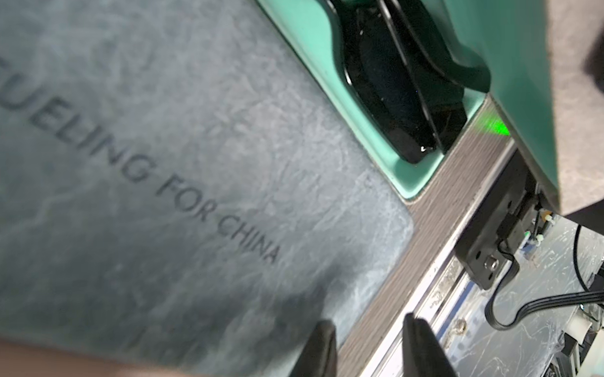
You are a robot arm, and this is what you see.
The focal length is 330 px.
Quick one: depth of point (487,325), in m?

~0.285 m.

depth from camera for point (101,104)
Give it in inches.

~2.1 in.

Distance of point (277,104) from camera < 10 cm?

Yes.

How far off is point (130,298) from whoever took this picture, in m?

~0.070 m.

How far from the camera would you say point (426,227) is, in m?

~0.181 m.

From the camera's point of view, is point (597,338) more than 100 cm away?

No.

